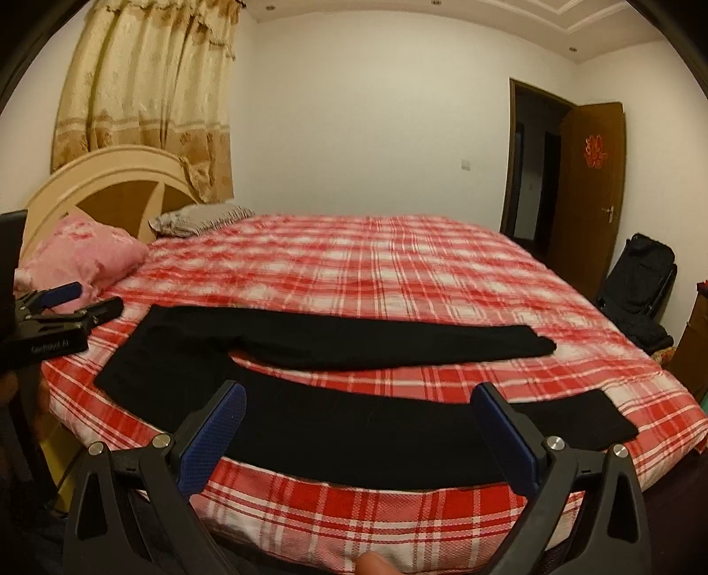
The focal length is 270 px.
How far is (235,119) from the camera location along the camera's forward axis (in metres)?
1.952

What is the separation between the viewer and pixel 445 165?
2.125 m

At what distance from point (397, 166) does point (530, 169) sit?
273.4 centimetres

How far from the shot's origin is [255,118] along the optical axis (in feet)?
6.445

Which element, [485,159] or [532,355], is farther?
[485,159]

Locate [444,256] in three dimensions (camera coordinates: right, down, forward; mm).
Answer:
(313, -169, 919)

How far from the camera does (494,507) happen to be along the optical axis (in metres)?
0.188

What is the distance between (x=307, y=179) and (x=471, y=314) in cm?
216.0

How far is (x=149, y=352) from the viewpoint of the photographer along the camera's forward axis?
1.239 ft

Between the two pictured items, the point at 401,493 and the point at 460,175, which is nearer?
the point at 401,493

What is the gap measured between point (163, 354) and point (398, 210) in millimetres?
2287

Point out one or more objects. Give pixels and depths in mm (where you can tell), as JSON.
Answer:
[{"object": "black bag", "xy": [637, 288]}, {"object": "striped pillow", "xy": [199, 219], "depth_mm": 1201}, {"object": "open door", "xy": [589, 195]}, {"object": "red plaid cover", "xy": [376, 274], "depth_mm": 741}, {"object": "rounded headboard", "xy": [102, 186]}]

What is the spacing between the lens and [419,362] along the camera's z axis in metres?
0.413

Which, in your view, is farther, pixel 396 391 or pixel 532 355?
pixel 532 355

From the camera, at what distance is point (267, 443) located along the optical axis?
0.916ft

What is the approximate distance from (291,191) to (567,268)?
2867 millimetres

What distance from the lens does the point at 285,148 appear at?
2.117 m

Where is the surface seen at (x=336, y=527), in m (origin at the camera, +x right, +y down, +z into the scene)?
(-0.020, 0.223, 0.204)
